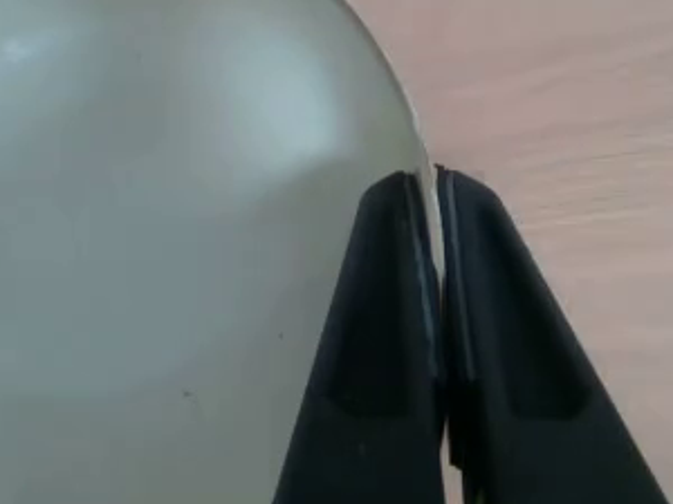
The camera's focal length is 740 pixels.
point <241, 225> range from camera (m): 0.17
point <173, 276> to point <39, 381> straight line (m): 0.04
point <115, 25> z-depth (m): 0.17
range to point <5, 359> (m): 0.17
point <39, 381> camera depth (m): 0.17
